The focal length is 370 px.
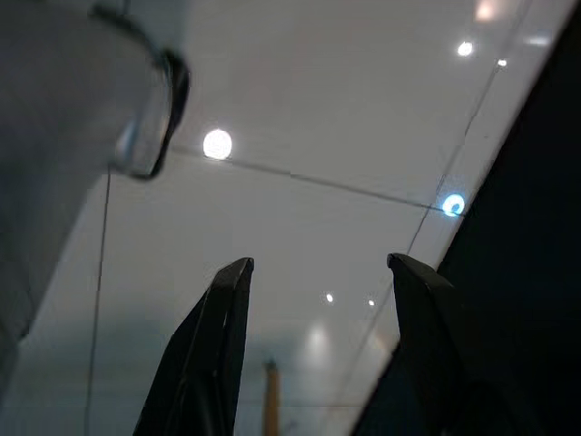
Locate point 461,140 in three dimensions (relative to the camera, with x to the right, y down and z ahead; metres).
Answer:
(0.337, -0.145, 0.719)

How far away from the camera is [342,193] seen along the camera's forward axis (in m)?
0.72

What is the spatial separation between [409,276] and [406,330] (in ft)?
0.05

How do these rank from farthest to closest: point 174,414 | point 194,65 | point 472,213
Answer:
1. point 472,213
2. point 194,65
3. point 174,414

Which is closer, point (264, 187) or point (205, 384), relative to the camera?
point (205, 384)

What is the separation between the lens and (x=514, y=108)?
2.349 feet

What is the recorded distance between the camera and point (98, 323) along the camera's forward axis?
751mm

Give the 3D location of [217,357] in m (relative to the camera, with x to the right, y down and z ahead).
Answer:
(-0.014, 0.027, 0.070)

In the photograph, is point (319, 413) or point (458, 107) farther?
point (319, 413)

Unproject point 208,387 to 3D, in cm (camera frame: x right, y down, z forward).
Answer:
(-1.5, 3.1, 6.7)

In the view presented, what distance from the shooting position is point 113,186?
0.62 metres

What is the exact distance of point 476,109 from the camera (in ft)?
2.29

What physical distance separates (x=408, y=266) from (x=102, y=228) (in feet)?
2.17

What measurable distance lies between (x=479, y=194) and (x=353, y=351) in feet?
1.54

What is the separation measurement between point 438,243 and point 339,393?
1.518ft

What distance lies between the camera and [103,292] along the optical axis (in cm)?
71.3

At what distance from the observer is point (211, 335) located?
7.5cm

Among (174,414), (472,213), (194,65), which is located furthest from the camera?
(472,213)

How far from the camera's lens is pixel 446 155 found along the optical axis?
728 millimetres

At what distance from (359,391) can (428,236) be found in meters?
0.45

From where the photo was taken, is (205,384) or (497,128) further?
(497,128)

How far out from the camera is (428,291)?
7.2 centimetres
